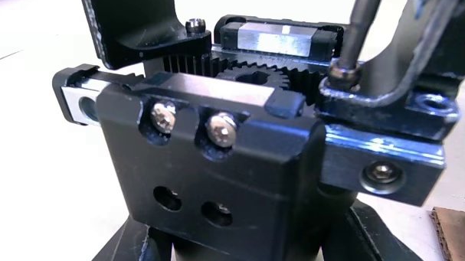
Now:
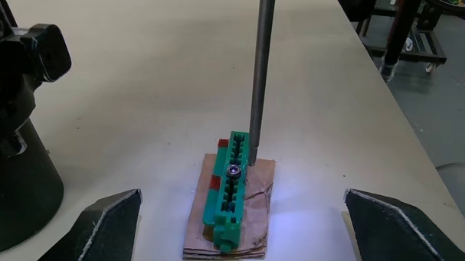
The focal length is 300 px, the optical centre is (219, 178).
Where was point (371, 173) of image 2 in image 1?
out of view
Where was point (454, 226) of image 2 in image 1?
out of view
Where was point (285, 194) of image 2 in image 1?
out of view
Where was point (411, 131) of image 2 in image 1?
out of view
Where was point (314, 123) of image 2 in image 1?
out of view
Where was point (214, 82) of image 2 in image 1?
hidden
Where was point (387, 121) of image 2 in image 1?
out of view
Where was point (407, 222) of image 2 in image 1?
on the gripper
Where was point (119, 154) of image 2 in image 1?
hidden
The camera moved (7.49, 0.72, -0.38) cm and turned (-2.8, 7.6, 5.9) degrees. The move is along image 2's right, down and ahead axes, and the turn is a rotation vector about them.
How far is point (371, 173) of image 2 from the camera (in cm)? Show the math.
Match in image 1: out of view, so can't triangulate
Depth: about 12.0 cm
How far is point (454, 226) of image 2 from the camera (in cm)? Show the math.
Match in image 1: out of view, so can't triangulate
Depth: about 10.0 cm
